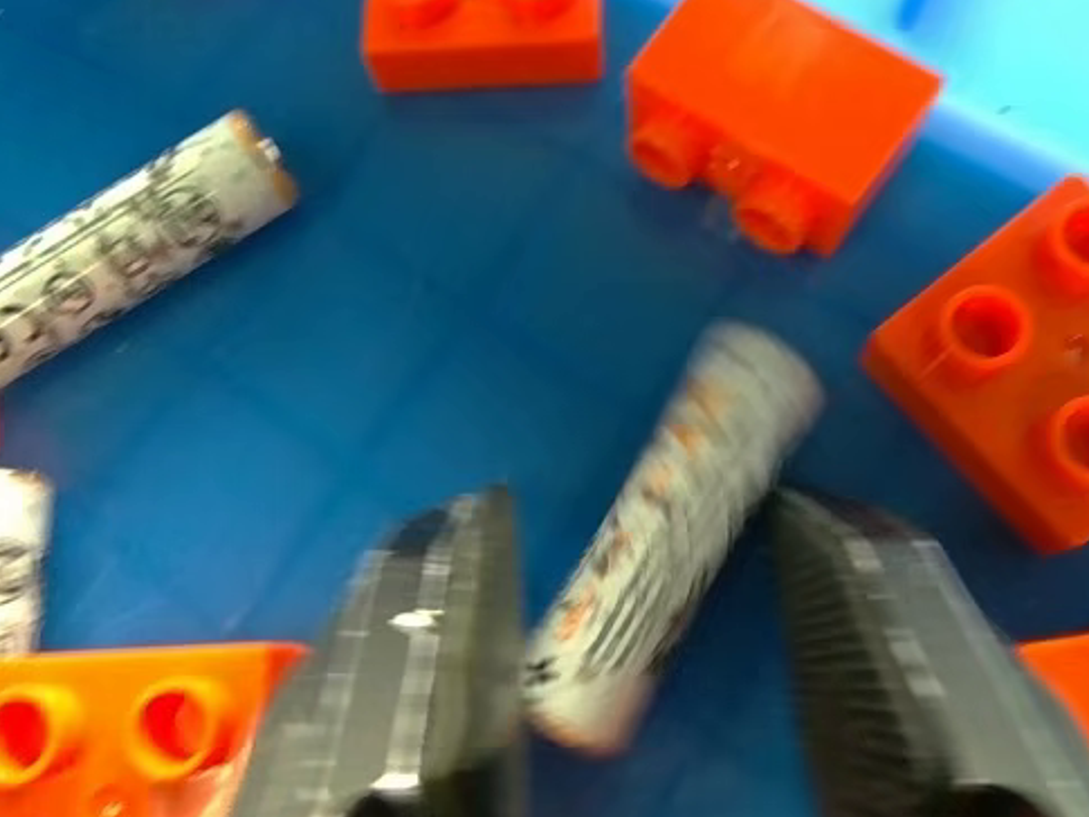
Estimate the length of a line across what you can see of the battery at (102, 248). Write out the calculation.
Real size ~ 1.3 cm
Opposite edges: (79, 209), (136, 303)
Apparent size = sqrt((136 - 79)**2 + (303 - 209)**2) = 110 px
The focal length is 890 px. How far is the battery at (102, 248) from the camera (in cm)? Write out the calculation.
Distance = focal length * real size / apparent size = 890 * 1.3 / 110 = 10.5 cm
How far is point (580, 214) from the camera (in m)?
0.111
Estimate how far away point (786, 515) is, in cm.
9.1
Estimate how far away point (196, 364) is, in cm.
11.4
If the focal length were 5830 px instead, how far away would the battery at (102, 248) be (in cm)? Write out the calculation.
Distance = focal length * real size / apparent size = 5830 * 1.3 / 110 = 68.9 cm
